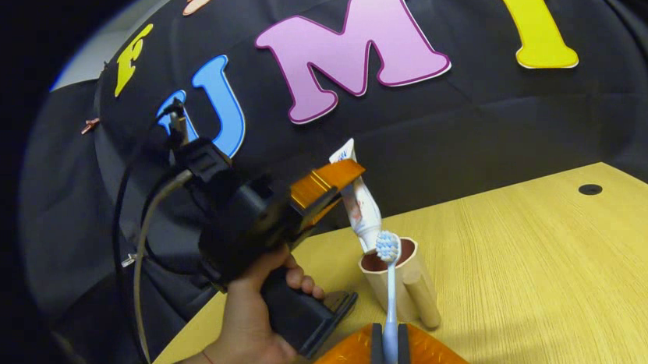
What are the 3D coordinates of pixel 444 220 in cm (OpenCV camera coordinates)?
(24.2, 8.7, 46.2)

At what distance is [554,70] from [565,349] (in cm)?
55.6

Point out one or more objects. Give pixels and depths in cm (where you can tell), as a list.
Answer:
- toothbrush (388, 281)
- toothpaste tube (357, 203)
- wooden desktop (573, 273): 15.9 cm

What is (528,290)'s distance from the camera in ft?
0.611

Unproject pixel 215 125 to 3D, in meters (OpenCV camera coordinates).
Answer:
(-0.300, -0.178, 0.624)

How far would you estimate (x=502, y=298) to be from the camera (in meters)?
0.201

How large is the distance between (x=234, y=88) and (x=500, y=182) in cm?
68.6

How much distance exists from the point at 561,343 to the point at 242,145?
72.7cm

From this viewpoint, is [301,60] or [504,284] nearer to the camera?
[504,284]

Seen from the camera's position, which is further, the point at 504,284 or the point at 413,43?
the point at 413,43

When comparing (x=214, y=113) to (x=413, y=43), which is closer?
(x=413, y=43)

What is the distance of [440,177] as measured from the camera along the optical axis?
0.517 m

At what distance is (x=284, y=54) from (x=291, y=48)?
22 mm

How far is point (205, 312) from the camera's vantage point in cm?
55.0

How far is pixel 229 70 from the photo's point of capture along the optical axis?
1.801 ft

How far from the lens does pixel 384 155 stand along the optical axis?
1.758ft

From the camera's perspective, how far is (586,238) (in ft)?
0.611

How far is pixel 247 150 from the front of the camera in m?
0.632
